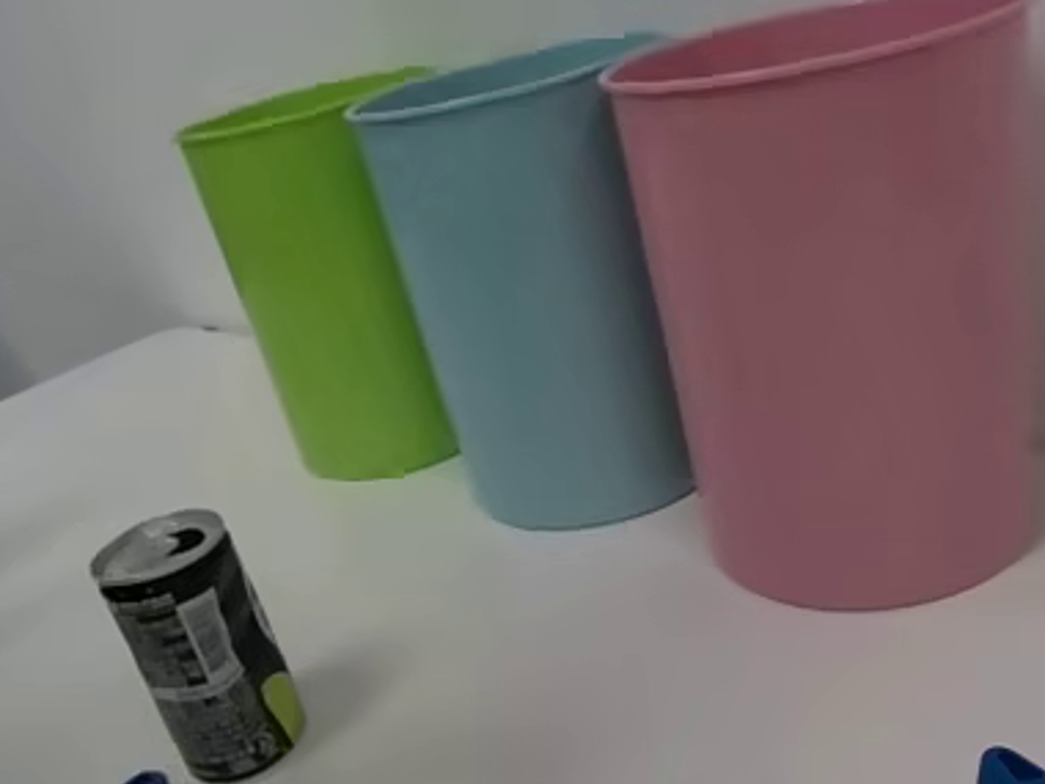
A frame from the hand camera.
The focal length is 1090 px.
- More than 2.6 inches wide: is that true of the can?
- no
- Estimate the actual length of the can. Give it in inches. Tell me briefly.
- Roughly 4.5 inches.
